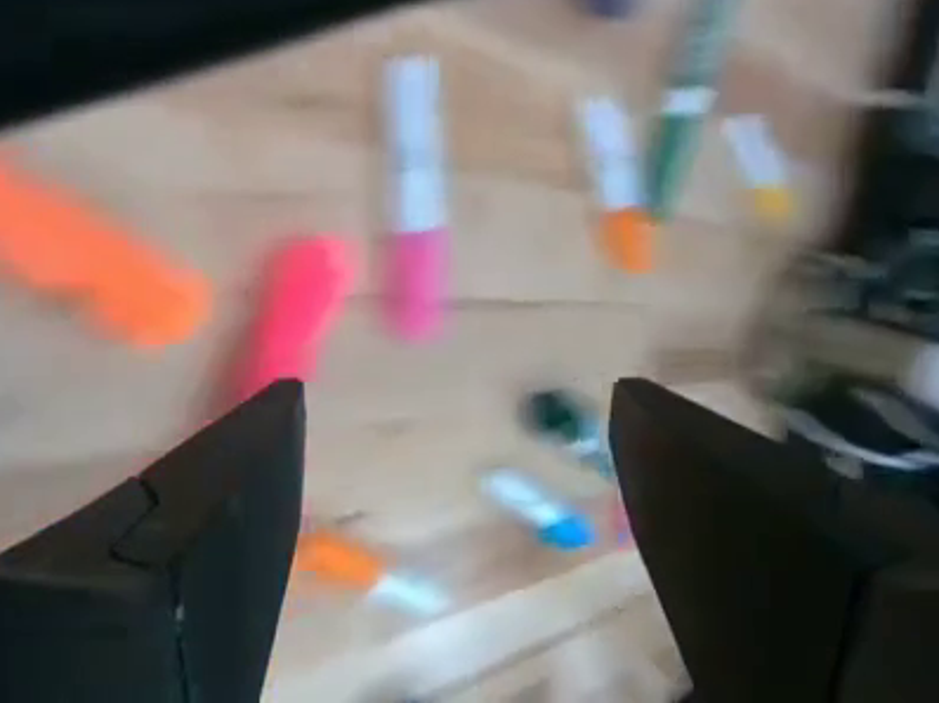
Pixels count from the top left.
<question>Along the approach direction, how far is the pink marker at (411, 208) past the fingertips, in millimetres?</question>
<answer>approx. 127 millimetres</answer>
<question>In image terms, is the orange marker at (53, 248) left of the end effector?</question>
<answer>yes</answer>
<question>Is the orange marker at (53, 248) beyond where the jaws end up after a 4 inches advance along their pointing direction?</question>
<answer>no</answer>
